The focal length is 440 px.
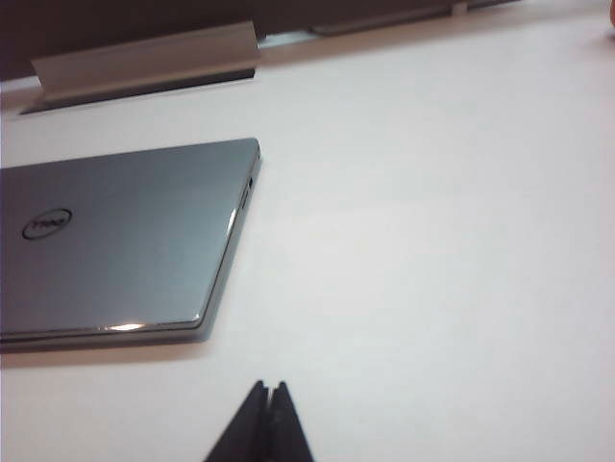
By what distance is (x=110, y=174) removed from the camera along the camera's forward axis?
0.41 meters

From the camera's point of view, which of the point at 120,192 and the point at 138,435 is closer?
the point at 138,435

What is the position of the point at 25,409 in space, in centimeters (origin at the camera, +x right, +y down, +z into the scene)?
(-16.2, 10.1, 24.6)

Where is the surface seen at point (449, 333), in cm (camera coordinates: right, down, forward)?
(7.5, 5.7, 24.0)

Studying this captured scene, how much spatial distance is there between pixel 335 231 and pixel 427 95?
0.24 metres

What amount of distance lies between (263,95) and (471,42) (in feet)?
0.94

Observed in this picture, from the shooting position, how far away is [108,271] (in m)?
0.30

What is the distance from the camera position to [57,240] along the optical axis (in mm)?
341

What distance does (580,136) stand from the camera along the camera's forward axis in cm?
37.1

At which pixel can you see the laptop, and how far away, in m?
(126, 242), 0.325 m

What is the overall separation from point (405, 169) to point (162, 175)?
217 mm

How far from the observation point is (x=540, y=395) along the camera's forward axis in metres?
0.21

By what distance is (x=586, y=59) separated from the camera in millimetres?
488

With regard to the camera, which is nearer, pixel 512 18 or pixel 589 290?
pixel 589 290

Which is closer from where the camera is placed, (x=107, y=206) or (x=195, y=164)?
(x=107, y=206)

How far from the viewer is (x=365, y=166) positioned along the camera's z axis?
1.276ft

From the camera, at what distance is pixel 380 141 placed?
1.375ft

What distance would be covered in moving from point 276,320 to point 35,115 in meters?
0.59
